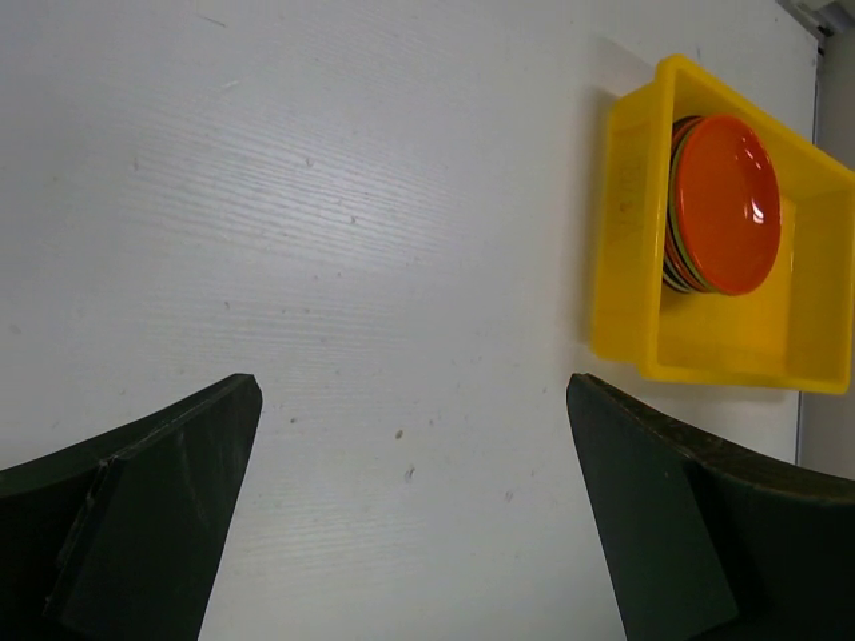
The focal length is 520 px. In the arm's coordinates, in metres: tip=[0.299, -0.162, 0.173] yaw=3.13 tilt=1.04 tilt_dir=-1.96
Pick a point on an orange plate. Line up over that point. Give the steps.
Orange plate: pixel (728, 199)
Going straight down, the gripper lands at: (263, 368)
Offset right in the image: about 0.364 m
Offset up in the image: about 0.134 m
Image right, in the arm's axes = (cos(yaw), sin(yaw)) = (cos(3.13), sin(3.13)) = (-1.000, 0.012)
Image up, in the arm's axes = (-sin(yaw), cos(yaw)) = (-0.012, -1.000)
Move = offset right * image right + offset up * image up = 0.364 * (-1.000, 0.012) + 0.134 * (-0.012, -1.000) = (-0.366, -0.130) m
Goal = tip + move = (0.299, -0.162) + (-0.366, -0.130) = (-0.067, -0.292) m
Length of the move = sqrt((-0.366)^2 + (-0.130)^2) = 0.388 m
Lined up to begin with (within 0.02 m)? 0.388 >= 0.02, so no
